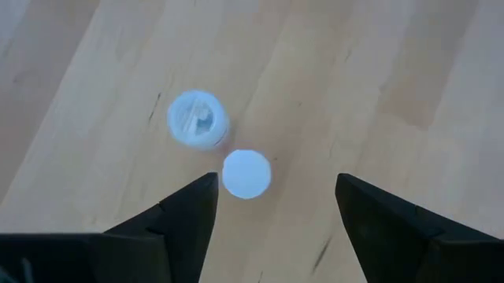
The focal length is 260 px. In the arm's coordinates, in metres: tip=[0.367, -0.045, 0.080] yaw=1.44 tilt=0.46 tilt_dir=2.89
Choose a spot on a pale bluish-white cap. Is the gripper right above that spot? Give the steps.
Pale bluish-white cap: at (247, 168)
Where the gripper would land: (270, 184)
Error right in the picture ~ -0.012 m
Error up in the picture ~ 0.008 m
Picture right, in the arm's axes = (cos(yaw), sin(yaw)) = (cos(1.44), sin(1.44)) = (0.130, 0.991)
Picture up, in the arm's axes = (-sin(yaw), cos(yaw)) = (-0.991, 0.130)
Move = error right * picture right + error up * picture up = -0.012 * (0.130, 0.991) + 0.008 * (-0.991, 0.130) = (-0.009, -0.011) m
Target = tip + move = (0.367, -0.045) + (-0.009, -0.011) = (0.358, -0.056) m
Length of the move = sqrt((-0.009)**2 + (-0.011)**2) = 0.014 m
Lined up (within 0.02 m)? 0.014 < 0.02, so yes
